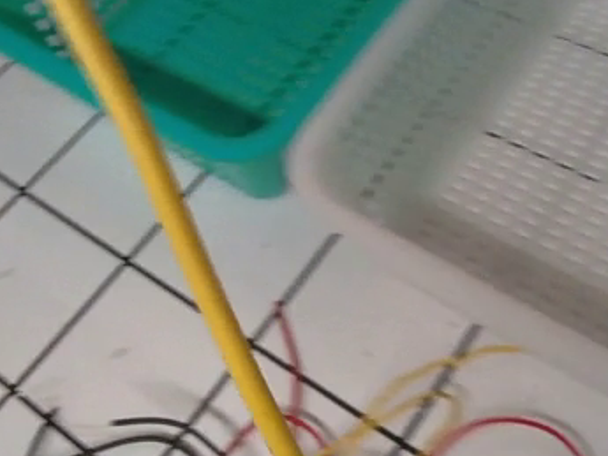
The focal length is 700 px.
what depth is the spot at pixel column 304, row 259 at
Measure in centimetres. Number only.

42.0

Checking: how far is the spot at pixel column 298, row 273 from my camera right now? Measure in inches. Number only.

16.3

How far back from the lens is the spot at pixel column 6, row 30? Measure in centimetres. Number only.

39.3

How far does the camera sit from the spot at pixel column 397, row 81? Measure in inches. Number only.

14.7

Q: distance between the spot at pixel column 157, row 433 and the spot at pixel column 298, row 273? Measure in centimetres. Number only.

12.1

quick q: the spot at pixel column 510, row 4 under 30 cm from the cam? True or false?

false

